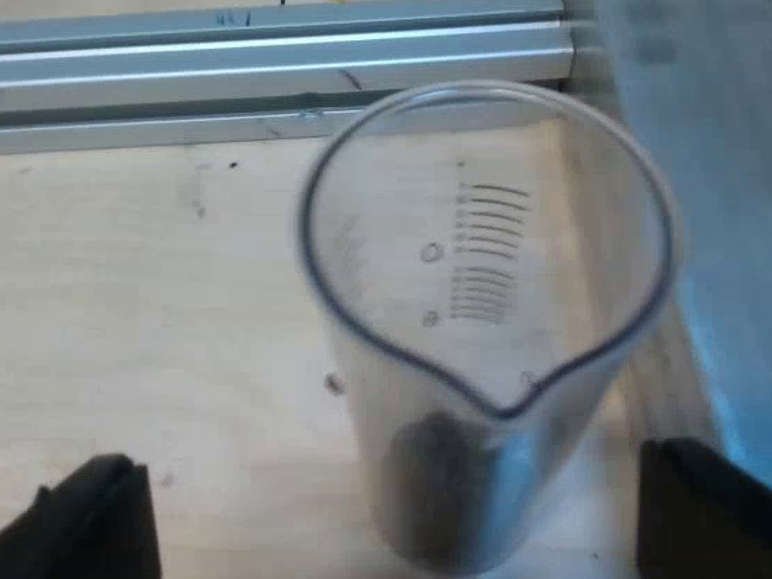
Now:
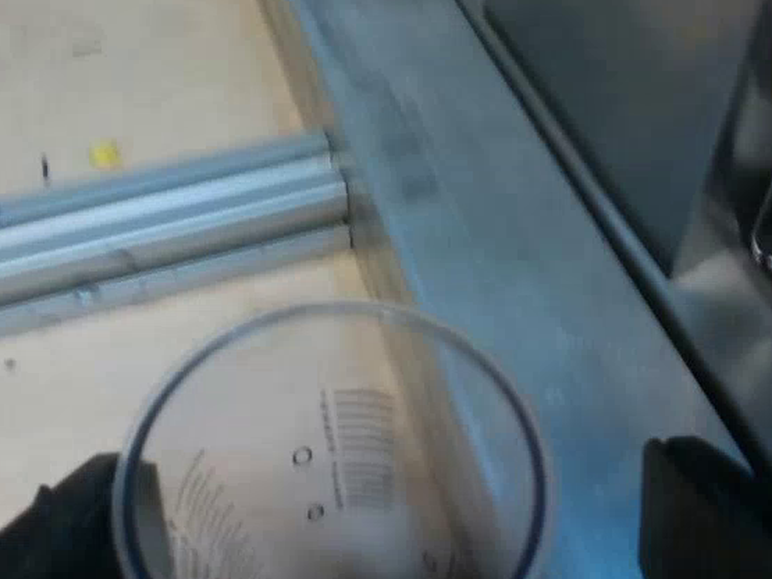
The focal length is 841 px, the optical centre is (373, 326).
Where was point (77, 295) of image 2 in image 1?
[302, 115]
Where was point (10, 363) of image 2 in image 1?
[234, 165]
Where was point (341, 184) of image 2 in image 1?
[569, 41]
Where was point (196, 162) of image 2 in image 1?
[431, 3]
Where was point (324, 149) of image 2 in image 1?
[555, 15]
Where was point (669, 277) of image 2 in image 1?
out of view
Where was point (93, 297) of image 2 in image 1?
[317, 119]
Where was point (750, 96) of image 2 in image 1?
out of view
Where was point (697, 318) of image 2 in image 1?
out of view
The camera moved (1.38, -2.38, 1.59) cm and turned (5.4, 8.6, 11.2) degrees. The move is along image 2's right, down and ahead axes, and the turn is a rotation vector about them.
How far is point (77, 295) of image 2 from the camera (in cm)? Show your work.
Same point in image 1: (302, 115)
Lens distortion: small
With the camera's turn undone = (302, 115) rotated by (-5.4, -8.6, -11.2) degrees = (143, 223)
Disparity in y = 223 − 295 = -72 px
Pixels from centre = 223 − 326 = -103 px
Depth = (focal length × move down − pixels from centre × move ahead) ÷ disparity = (841 × (-2.38) − (-103) × 1.59) ÷ (-72) = (-2001.58 − (-163.77)) ÷ (-72) = -1837.81 ÷ (-72) = 25.5 cm
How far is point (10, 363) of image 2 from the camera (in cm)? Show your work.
Same point in image 1: (234, 165)
Lens distortion: small
With the camera's turn undone = (234, 165) rotated by (-5.4, -8.6, -11.2) degrees = (81, 284)
Disparity in y = 284 − 363 = -79 px
Pixels from centre = 284 − 326 = -42 px
Depth = (focal length × move down − pixels from centre × move ahead) ÷ disparity = (841 × (-2.38) − (-42) × 1.59) ÷ (-79) = (-2001.58 − (-66.78)) ÷ (-79) = -1934.8 ÷ (-79) = 24.5 cm
